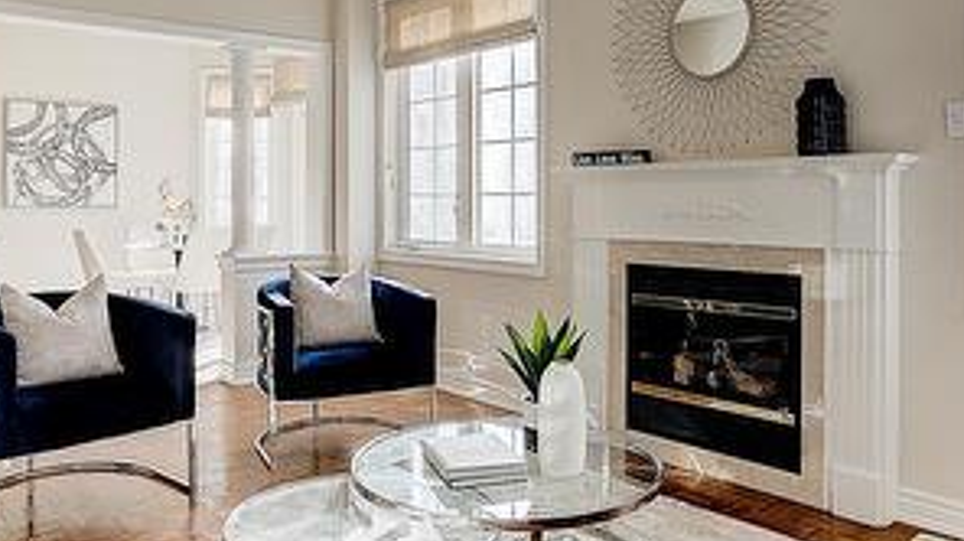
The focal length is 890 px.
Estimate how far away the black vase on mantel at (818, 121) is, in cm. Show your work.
Endpoints: (819, 76), (822, 156)
Real span ≈ 28.9 cm
Span in the image = √((822 − 819)² + (156 − 76)²) = 80 px
Distance from the camera = focal length × real span ÷ span in the image = 890 × 28.9 ÷ 80 = 321.5 cm
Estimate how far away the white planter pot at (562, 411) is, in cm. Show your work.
Endpoints: (562, 360), (562, 475)
Real span ≈ 31.3 cm
Span in the image = 475 − 360 = 115 px
Distance from the camera = focal length × real span ÷ span in the image = 890 × 31.3 ÷ 115 = 242.2 cm
